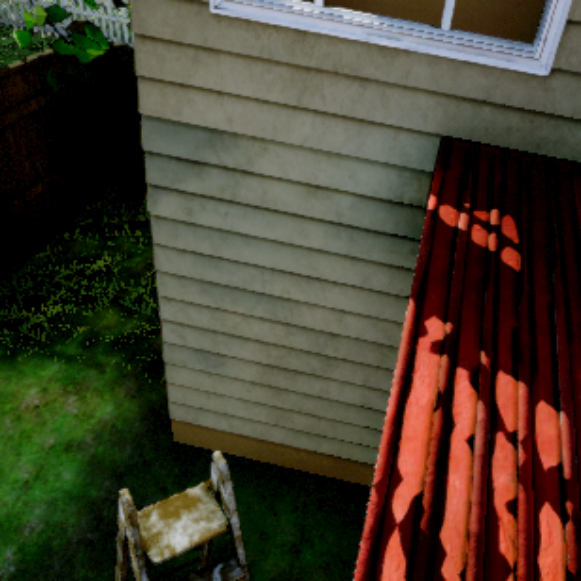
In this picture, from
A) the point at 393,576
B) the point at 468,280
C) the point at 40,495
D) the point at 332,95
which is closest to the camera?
the point at 393,576

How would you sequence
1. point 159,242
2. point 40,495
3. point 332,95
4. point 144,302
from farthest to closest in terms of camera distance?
point 144,302 → point 40,495 → point 159,242 → point 332,95

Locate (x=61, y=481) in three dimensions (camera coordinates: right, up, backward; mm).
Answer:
(-2102, -1812, -5810)

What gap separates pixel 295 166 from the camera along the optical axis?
416 centimetres

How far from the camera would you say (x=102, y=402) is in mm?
6634

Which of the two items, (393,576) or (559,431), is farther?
(559,431)

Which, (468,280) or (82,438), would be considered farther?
(82,438)

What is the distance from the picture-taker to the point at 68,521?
548cm

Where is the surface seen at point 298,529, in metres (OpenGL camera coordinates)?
(0.10, -2.22, -5.47)

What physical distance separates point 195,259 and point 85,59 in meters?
1.86

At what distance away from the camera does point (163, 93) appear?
163 inches

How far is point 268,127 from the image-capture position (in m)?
4.05

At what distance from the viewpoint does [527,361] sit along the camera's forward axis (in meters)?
2.44

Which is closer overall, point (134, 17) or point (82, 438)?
point (134, 17)

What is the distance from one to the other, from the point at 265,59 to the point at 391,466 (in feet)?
8.91

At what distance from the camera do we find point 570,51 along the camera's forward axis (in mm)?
3294

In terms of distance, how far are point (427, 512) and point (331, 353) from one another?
3063mm

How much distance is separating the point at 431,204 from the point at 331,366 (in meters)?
2.20

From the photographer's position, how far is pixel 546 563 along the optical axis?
1.83m

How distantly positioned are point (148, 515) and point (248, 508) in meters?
2.34

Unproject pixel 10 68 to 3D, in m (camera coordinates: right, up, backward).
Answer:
(-3.17, 2.51, -7.59)

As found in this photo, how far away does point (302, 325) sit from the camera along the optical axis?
16.1 feet

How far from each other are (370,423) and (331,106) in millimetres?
2818
